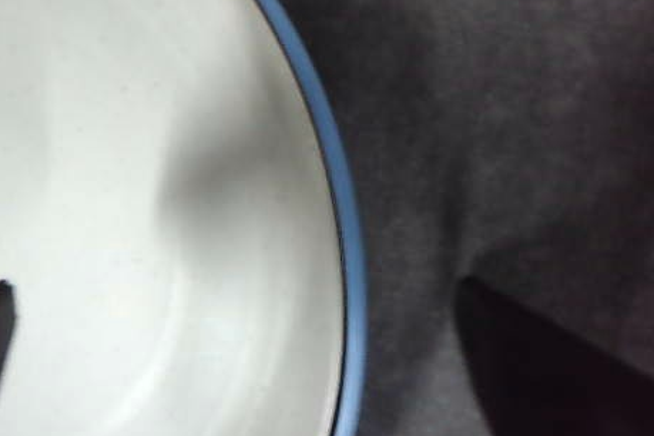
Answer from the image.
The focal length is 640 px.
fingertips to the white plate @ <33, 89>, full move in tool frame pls 5.1 centimetres left, 2.7 centimetres up, 5.2 centimetres forward
